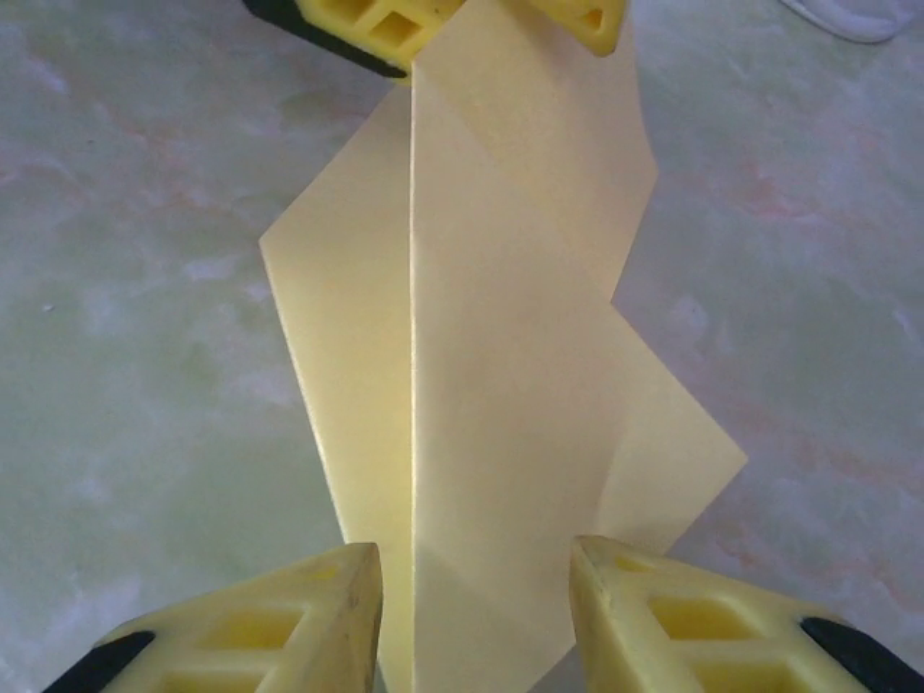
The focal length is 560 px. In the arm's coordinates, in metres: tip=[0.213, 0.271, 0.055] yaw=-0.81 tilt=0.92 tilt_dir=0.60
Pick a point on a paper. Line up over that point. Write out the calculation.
Paper: pixel (495, 417)
Spot straight below the gripper: (460, 575)
Gap right in the picture ≈ 0.004 m
Gap up in the picture ≈ 0.028 m
Picture right, in the arm's axes = (cos(yaw), sin(yaw)) = (cos(-0.81), sin(-0.81)) = (0.689, -0.724)
Picture up, in the arm's axes = (-sin(yaw), cos(yaw)) = (0.724, 0.689)
Move = gap right · picture right + gap up · picture up = 0.004 · (0.689, -0.724) + 0.028 · (0.724, 0.689) = (0.023, 0.016) m
New position = tip + move = (0.213, 0.271) + (0.023, 0.016) = (0.236, 0.287) m
Length of the move = √(0.023² + 0.016²) = 0.028 m
Lined up to begin with (within 0.02 m)? 0.028 ≥ 0.02, so no
